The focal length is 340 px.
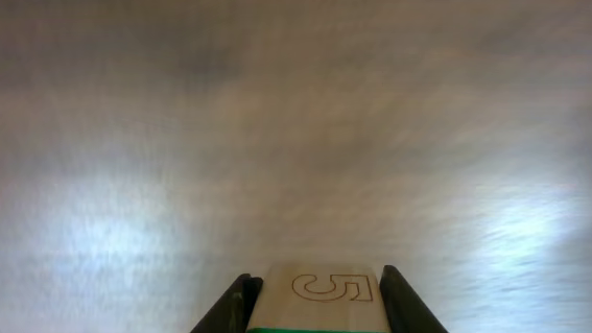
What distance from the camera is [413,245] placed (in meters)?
0.19

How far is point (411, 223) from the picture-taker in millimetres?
187

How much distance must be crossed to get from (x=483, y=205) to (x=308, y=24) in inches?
5.14

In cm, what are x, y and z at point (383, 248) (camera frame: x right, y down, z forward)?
(5.1, 4.8, 19.5)

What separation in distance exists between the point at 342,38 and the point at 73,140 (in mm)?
154

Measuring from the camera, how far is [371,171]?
7.02 inches

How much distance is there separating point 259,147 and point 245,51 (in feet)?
0.16

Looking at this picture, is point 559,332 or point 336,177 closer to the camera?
point 336,177

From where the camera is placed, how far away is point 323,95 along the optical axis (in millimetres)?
166

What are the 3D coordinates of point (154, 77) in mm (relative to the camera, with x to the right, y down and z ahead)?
(-71, -44, 172)

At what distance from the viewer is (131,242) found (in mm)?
212

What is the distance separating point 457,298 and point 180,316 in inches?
7.15

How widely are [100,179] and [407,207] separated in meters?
0.17

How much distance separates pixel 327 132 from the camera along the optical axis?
173 mm

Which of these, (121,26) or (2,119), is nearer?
(121,26)

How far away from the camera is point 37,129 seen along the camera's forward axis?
190 mm

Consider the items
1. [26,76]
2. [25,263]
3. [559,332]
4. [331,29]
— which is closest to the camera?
[331,29]

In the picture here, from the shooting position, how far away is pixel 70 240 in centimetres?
21.6

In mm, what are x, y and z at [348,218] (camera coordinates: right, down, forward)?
(30, 29, 190)

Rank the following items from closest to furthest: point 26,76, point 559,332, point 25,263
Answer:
point 26,76, point 559,332, point 25,263

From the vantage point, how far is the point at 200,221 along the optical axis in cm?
20.1

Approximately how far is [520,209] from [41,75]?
261 millimetres

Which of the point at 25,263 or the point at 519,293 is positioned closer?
the point at 519,293
